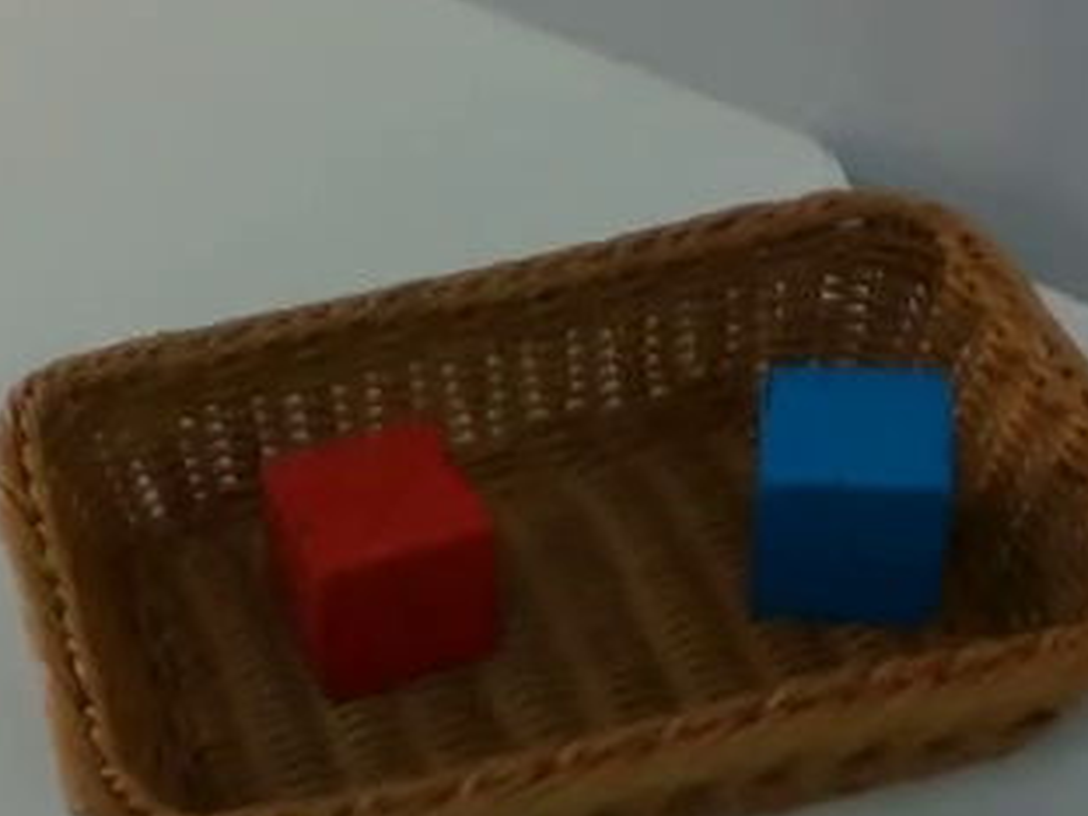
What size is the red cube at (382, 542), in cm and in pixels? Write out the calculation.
Actual size ≈ 6.6 cm
Opposite edges: (352, 439), (421, 674)
Size in the image = sqrt((421 - 352)^2 + (674 - 439)^2) = 245 px
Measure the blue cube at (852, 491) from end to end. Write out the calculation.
Actual size ≈ 6.8 cm
Opposite edges: (847, 619), (858, 367)
Size in the image = sqrt((858 - 847)^2 + (619 - 367)^2) = 252 px
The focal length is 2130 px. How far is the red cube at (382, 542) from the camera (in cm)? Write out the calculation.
Depth = focal length * actual size / size in the image = 2130 * 6.6 / 245 = 57.4 cm
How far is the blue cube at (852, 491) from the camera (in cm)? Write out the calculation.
Depth = focal length * actual size / size in the image = 2130 * 6.8 / 252 = 57.5 cm
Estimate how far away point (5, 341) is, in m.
0.714
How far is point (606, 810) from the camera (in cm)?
53.6
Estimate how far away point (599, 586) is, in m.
0.608
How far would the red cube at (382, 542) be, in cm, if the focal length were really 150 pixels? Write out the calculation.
Depth = focal length * actual size / size in the image = 150 * 6.6 / 245 = 4.0 cm
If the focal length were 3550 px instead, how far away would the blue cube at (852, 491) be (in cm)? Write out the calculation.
Depth = focal length * actual size / size in the image = 3550 * 6.8 / 252 = 95.8 cm
